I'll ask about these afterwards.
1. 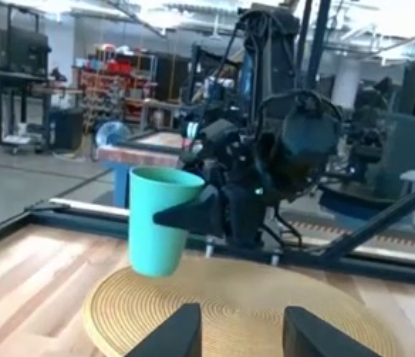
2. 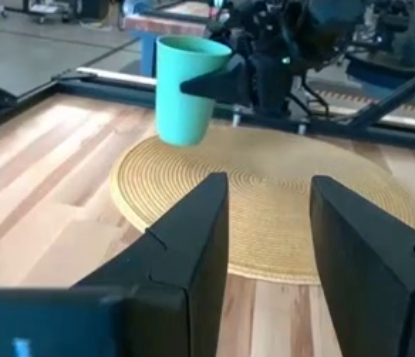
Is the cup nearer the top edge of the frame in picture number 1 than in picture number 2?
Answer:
no
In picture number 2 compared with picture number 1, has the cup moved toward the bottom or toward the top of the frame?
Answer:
toward the top
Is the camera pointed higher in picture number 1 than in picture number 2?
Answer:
yes
